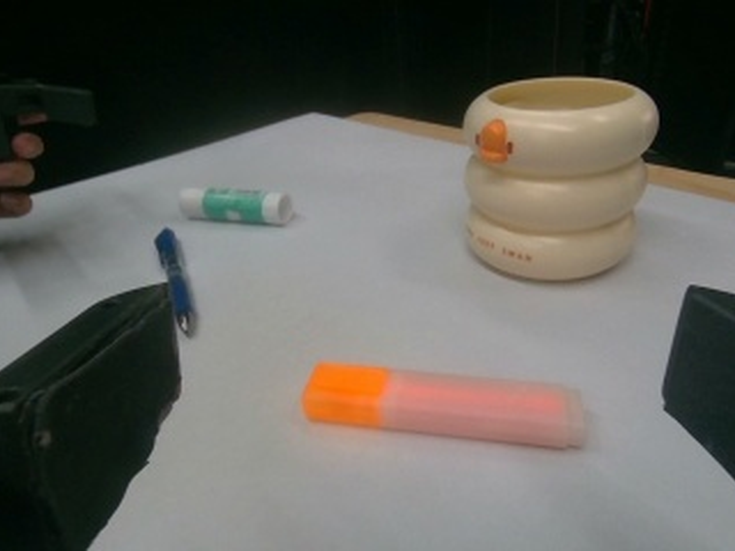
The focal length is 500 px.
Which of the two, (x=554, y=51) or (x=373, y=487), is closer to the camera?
(x=373, y=487)

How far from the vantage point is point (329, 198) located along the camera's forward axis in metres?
0.437

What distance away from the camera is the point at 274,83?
128.0 centimetres

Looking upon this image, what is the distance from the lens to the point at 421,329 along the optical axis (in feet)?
0.878

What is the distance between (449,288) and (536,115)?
0.351ft

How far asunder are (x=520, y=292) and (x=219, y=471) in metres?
0.184

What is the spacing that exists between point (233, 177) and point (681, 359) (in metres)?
0.479

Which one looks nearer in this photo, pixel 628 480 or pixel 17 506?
pixel 17 506

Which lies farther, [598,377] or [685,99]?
[685,99]

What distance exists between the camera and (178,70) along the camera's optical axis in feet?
3.459

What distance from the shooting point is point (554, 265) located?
27.9cm

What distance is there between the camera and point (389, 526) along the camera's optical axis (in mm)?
175

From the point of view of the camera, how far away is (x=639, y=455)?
0.616 feet

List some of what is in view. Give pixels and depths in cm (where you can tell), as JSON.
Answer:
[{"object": "cream ringed cup", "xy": [556, 184], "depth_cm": 25.9}, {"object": "blue pen", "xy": [173, 278]}, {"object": "orange highlighter", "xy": [444, 405], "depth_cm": 20.1}]

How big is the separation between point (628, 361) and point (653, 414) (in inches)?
1.29

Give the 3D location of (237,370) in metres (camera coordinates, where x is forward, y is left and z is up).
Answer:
(0.255, 0.066, -0.049)

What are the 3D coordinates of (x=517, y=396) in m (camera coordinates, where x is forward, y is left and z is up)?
(0.201, -0.061, -0.049)

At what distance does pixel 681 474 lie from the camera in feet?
0.589
